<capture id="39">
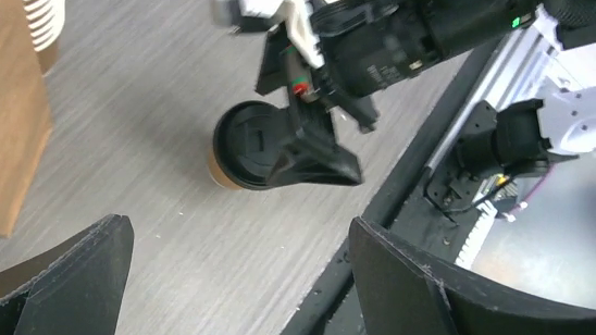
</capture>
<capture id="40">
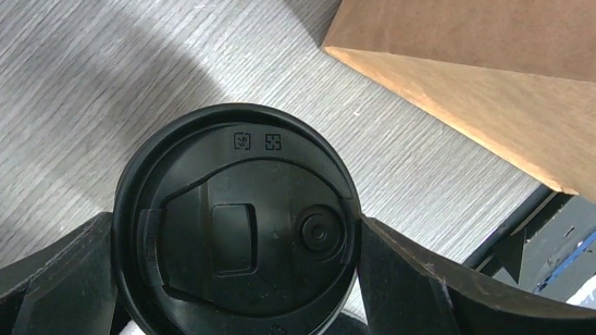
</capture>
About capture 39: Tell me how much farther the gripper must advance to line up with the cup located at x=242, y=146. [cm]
19.0 cm
